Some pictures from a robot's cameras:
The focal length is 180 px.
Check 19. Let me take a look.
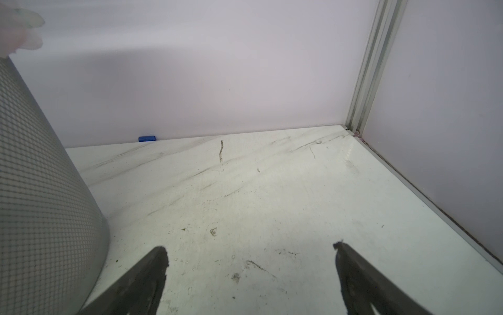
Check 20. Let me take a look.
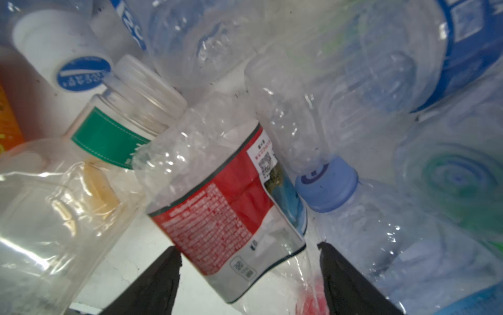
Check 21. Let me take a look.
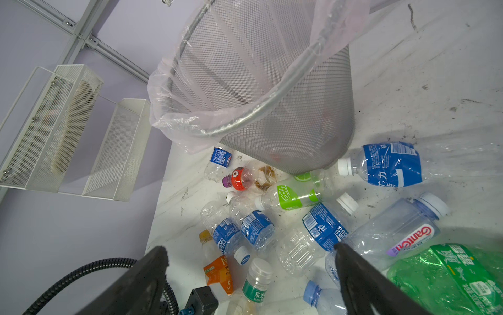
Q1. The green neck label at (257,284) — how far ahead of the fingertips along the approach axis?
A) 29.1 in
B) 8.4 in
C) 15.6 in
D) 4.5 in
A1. D

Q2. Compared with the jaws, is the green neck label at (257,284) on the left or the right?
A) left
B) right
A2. B

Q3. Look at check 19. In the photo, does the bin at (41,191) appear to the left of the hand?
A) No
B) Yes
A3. B

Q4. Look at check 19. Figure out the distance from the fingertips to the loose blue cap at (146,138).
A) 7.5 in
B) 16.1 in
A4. B

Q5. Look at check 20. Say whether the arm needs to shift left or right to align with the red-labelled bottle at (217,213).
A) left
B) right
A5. A

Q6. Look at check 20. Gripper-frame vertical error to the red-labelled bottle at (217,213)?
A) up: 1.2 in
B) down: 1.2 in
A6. A

